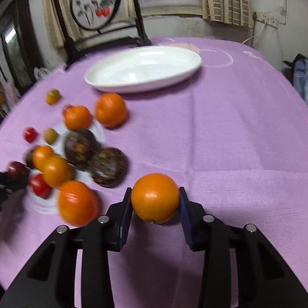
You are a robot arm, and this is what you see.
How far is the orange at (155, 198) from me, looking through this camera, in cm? I'd estimate 9.4 cm.
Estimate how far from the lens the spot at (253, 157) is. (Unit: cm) Around 13.3 cm.
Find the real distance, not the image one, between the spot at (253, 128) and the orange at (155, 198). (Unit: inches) Roughly 6.1 in.
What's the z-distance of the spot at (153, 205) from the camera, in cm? Roughly 9.3 cm.
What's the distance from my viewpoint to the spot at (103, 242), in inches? About 2.4 in.
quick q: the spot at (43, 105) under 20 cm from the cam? No
